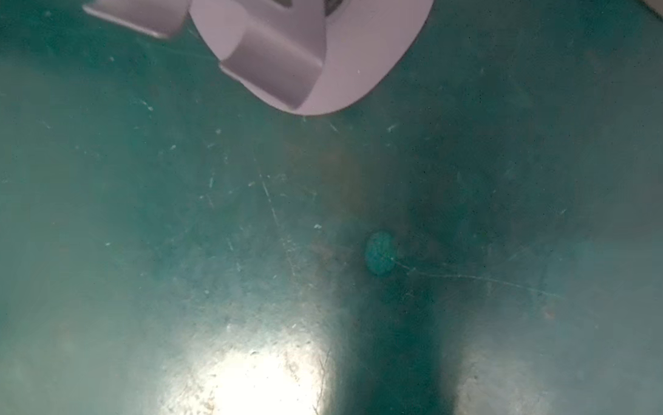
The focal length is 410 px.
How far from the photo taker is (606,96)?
13.1cm

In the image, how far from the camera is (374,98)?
0.146m

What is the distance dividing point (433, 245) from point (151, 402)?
13.8 cm

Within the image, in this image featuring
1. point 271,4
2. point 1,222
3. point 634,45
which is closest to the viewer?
point 271,4

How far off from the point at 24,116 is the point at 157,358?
0.104 metres

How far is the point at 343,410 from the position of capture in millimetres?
162

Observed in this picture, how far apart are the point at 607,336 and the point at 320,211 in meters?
0.113

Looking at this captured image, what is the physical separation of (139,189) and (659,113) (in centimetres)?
18.7

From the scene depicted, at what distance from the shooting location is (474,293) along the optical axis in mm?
147

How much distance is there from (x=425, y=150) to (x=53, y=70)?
5.63 inches

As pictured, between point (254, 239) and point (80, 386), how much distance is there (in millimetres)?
106

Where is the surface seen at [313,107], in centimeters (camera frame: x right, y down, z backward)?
(-0.5, -3.3, -15.0)

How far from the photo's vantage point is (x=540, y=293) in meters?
0.142

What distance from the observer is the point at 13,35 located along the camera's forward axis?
0.556 feet

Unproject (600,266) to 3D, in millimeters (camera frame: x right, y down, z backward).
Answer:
(96, 20, -137)

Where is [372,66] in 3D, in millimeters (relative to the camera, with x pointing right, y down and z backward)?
(15, -45, -144)

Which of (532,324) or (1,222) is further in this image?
(1,222)

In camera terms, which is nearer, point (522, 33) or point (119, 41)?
point (522, 33)

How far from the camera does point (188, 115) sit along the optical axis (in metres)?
0.160

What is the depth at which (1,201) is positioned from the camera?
0.180m

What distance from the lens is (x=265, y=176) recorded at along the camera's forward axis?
15.7 cm

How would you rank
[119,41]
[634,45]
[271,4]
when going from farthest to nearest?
[119,41]
[634,45]
[271,4]
